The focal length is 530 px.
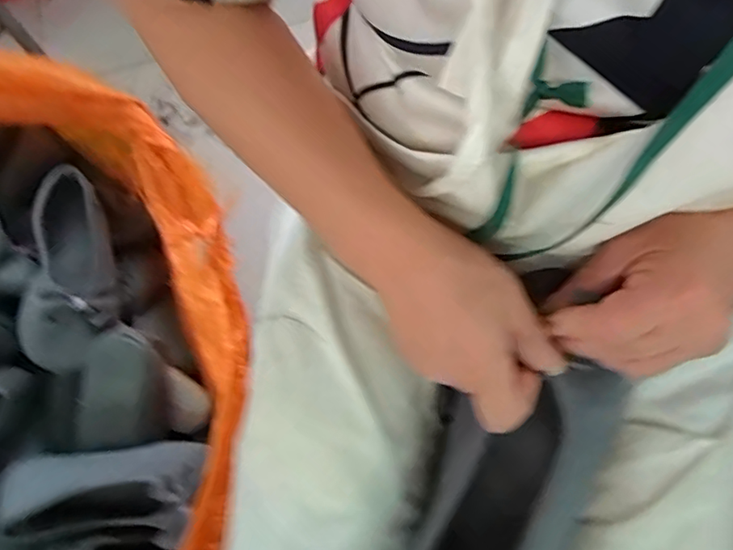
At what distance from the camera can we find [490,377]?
0.289m

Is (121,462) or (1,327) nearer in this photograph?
(121,462)

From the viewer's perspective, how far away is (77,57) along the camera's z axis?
101.1cm

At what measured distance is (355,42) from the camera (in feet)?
0.986

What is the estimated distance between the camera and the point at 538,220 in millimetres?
273

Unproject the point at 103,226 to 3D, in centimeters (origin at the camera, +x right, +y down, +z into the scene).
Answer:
(-31.8, -5.9, 64.4)

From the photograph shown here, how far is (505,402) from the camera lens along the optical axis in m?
0.295

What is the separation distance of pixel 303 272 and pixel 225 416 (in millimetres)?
196

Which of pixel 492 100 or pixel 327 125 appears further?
pixel 327 125

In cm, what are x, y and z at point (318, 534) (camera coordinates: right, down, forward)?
(-2.7, 14.7, 31.2)

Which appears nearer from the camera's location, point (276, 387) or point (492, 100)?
point (492, 100)

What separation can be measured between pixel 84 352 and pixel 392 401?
15.16 inches

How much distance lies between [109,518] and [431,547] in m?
0.388

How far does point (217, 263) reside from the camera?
544 mm

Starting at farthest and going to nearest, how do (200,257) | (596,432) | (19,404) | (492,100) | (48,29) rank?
1. (48,29)
2. (19,404)
3. (200,257)
4. (596,432)
5. (492,100)

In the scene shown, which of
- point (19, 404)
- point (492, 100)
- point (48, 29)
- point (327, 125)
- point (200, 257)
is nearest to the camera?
point (492, 100)

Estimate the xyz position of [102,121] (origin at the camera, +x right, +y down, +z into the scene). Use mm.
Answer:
(-330, -192, 657)

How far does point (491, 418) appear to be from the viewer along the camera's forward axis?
29.5 cm

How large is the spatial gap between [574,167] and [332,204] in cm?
12.6

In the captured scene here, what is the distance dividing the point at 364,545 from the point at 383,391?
86 millimetres

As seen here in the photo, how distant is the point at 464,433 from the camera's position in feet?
1.096

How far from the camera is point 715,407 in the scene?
31.7 cm

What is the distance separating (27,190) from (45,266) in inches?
7.03
